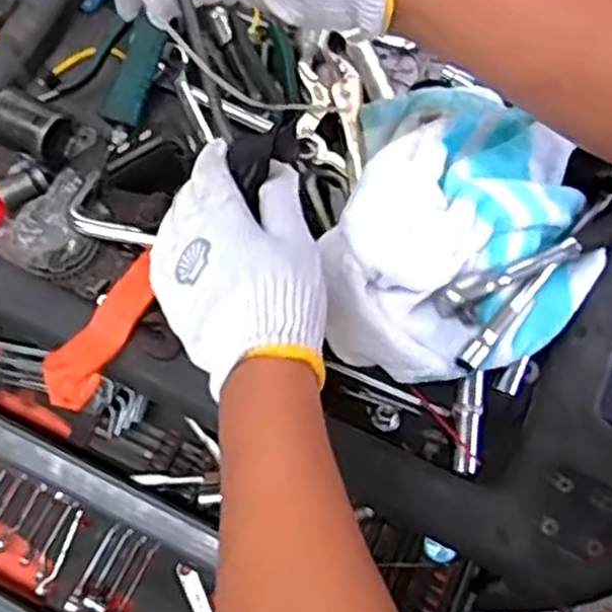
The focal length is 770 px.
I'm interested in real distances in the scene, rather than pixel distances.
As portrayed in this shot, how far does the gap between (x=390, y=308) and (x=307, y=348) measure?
118mm

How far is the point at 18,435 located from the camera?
2.229 ft

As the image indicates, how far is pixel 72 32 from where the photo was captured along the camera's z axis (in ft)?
2.212

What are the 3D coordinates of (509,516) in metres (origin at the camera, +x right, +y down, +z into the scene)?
(0.133, 0.138, 0.517)

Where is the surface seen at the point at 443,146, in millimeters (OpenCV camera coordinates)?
(99, -115, 554)

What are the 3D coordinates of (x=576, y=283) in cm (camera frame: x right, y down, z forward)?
(19.2, -1.6, 55.2)

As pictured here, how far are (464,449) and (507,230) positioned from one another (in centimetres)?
15.3

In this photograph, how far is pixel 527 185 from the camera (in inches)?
21.22

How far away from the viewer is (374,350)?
522mm

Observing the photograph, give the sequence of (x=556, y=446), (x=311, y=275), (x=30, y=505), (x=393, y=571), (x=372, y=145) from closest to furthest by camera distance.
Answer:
(x=311, y=275) < (x=556, y=446) < (x=372, y=145) < (x=393, y=571) < (x=30, y=505)

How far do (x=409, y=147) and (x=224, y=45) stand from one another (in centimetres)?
21.9

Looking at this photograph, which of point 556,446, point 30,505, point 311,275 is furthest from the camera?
point 30,505

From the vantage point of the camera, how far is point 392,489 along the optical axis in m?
0.535

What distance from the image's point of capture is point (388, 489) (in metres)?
0.536

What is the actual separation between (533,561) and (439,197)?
244mm

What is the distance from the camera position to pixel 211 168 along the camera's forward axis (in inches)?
18.35

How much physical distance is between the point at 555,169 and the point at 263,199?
0.228m

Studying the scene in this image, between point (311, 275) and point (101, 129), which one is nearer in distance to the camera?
point (311, 275)

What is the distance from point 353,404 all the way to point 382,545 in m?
0.172

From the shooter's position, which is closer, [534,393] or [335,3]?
[335,3]

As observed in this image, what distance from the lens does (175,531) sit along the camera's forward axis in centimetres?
65.6

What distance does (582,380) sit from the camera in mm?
552

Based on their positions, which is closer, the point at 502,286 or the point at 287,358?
the point at 287,358
